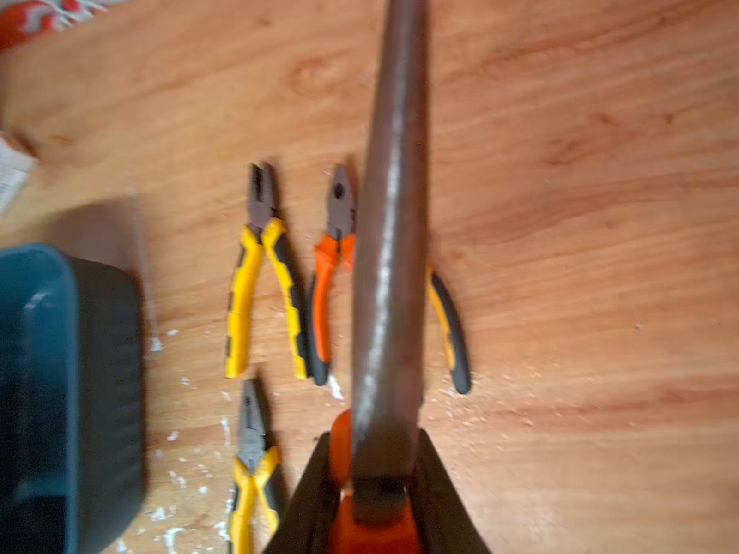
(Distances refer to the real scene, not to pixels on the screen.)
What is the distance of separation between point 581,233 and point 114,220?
17.07 inches

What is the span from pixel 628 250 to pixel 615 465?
0.135 metres

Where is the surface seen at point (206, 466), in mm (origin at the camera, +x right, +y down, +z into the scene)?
(-141, 153, 274)

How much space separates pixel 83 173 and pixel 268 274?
10.20 inches

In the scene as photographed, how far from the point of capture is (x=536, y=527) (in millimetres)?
211

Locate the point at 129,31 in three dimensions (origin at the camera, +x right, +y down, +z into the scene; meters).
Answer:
(-0.277, -0.265, 0.357)

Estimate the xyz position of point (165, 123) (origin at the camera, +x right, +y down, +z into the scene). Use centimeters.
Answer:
(-21.4, -15.0, 32.6)

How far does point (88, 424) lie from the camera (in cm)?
24.6

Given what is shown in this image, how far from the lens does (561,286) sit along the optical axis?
22.2cm

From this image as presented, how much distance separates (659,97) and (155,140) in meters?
0.449

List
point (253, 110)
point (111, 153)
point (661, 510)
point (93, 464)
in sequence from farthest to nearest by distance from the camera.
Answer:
point (111, 153)
point (253, 110)
point (93, 464)
point (661, 510)

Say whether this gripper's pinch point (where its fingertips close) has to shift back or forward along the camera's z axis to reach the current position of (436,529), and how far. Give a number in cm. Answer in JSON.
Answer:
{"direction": "back", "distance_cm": 4.3}

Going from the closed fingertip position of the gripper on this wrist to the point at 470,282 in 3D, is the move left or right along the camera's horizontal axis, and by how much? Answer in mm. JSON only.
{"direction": "right", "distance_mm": 76}

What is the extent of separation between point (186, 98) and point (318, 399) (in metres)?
0.313

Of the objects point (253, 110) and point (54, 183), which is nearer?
point (253, 110)

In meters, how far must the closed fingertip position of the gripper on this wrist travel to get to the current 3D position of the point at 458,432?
0.158

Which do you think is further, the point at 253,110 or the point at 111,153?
the point at 111,153

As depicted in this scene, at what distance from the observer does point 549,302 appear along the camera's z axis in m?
0.223

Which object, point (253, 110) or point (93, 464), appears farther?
point (253, 110)

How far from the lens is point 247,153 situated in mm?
297

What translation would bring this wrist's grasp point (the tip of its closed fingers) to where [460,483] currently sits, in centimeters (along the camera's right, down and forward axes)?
(6.4, 9.0, 12.9)

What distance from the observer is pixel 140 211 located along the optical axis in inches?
12.61

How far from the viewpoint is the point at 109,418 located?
262 millimetres

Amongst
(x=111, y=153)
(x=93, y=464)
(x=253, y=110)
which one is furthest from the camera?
(x=111, y=153)

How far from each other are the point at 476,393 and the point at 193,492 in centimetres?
25.4

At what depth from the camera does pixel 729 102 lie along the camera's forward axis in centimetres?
20.9

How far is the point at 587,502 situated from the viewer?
0.675 feet
